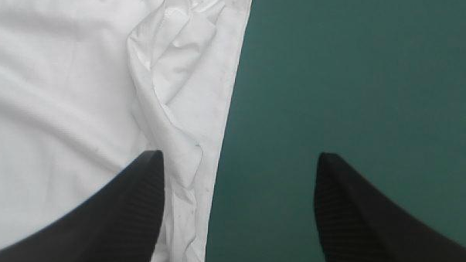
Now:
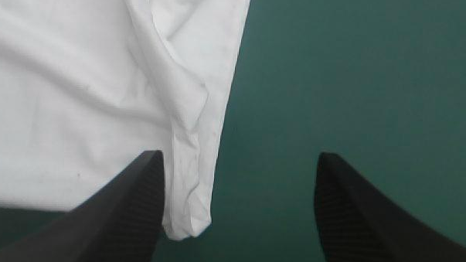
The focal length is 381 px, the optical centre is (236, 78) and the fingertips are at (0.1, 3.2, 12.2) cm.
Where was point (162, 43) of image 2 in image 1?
[162, 109]
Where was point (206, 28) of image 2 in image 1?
[200, 93]
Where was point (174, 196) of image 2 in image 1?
[174, 250]
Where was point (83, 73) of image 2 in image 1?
[92, 137]
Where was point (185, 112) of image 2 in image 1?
[183, 171]
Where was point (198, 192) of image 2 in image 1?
[195, 246]
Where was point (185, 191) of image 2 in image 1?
[183, 244]
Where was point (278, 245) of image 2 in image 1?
out of view
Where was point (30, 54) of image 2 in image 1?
[47, 120]
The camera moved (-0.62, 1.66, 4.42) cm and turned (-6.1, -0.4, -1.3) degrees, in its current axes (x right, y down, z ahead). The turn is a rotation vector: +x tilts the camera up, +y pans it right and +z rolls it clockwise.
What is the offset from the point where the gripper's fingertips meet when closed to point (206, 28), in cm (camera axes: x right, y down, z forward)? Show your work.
Same point in image 1: (200, 93)
Lens distortion: small
With the camera's turn undone = (200, 93) rotated by (6.1, 0.4, 1.3) degrees = (203, 52)
Parallax in y = 52 - 28 = 24 px
Pixels from centre = 52 - 78 = -26 px
Depth = (focal length · move down - pixels from centre · move ahead) / parallax = (381 · 1.66 - (-26) · 4.42) / 24 = (632.46 - (-114.92)) / 24 = 747.38 / 24 = 31.1 cm
Right of the camera = (x - centre x) · depth / focal length = (206 - 236) · 31.1 / 381 = -2.4 cm
Down from the camera = (y - centre y) · depth / focal length = (28 - 78) · 31.1 / 381 = -4.1 cm
Offset = (right, down, depth) - fingertips = (-2.4, -4.1, 31.1) - (0.1, 3.2, 12.2) = (-2.5, -7.3, 18.9) cm
Would closing now pinch that exact spot? no
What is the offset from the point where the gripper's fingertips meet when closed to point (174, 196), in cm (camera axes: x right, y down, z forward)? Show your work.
Same point in image 1: (174, 250)
Lens distortion: small
With the camera's turn undone = (174, 250) rotated by (6.1, 0.4, 1.3) degrees = (176, 202)
Parallax in y = 202 - 196 = 6 px, too small to triangulate
Depth by eye ≈ 29.2 cm
Right of the camera = (x - centre x) · depth / focal length = (174 - 236) · 29.2 / 381 = -4.8 cm
Down from the camera = (y - centre y) · depth / focal length = (196 - 78) · 29.2 / 381 = 9.0 cm
Offset = (right, down, depth) - fingertips = (-4.8, 9.0, 29.2) - (0.1, 3.2, 12.2) = (-4.9, 5.8, 17.0) cm
Would closing now pinch that exact spot? no
